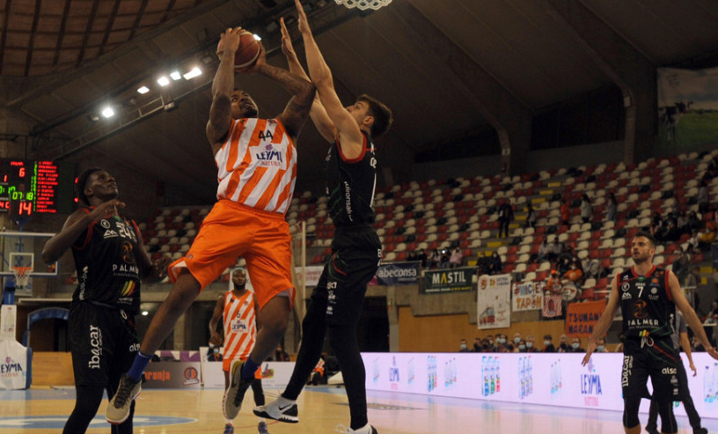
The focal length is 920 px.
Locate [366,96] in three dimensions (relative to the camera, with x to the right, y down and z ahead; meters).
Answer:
(0.05, -0.79, 6.04)

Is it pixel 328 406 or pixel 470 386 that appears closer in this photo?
pixel 328 406

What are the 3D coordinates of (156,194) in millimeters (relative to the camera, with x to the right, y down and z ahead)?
(-8812, -955, 40082)

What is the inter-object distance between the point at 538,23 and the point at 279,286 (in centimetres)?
2399

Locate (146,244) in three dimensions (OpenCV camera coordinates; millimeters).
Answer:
(-8699, 1117, 37753)

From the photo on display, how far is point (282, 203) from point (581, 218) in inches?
903

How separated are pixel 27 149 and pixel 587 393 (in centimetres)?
2475

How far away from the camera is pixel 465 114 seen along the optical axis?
34.3 metres

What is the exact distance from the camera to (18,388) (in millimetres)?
21540

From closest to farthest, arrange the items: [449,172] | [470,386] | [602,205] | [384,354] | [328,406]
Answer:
[328,406] < [470,386] < [384,354] < [602,205] < [449,172]

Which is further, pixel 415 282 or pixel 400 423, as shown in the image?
pixel 415 282

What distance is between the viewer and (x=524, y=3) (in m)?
27.2

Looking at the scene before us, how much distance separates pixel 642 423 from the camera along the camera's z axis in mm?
13014

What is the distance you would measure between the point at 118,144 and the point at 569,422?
28.1 metres

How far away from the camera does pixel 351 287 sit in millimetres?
5610

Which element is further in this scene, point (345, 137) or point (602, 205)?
point (602, 205)

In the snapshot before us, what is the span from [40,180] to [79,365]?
21718 mm

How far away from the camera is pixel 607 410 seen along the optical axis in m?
15.3

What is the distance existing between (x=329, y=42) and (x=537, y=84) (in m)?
7.44

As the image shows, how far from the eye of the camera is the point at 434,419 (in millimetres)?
13270

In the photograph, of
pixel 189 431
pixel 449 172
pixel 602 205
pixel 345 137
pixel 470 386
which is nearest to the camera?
pixel 345 137

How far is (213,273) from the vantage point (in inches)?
223

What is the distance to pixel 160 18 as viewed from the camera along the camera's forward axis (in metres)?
26.3
